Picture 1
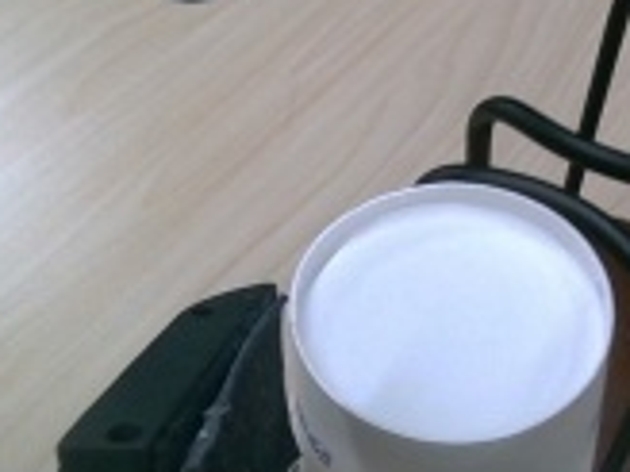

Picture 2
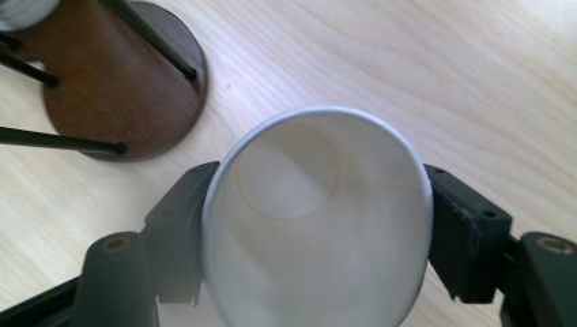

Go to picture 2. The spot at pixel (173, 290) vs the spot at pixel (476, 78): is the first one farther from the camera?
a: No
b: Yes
a: No
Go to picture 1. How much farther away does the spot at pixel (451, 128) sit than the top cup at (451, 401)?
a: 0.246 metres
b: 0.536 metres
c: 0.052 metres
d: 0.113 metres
a: 0.246 metres
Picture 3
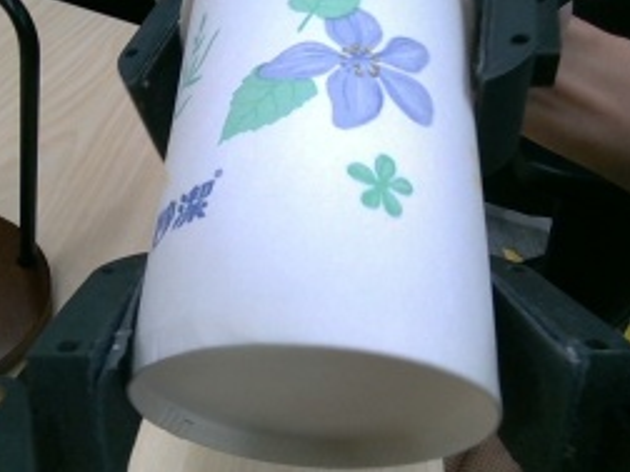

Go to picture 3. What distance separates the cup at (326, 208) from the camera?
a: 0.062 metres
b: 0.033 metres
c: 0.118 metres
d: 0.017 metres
a: 0.062 metres
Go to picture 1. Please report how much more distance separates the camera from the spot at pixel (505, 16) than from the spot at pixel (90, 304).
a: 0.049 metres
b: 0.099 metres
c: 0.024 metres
b: 0.099 metres
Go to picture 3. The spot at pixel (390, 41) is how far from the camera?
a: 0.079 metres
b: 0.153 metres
a: 0.079 metres
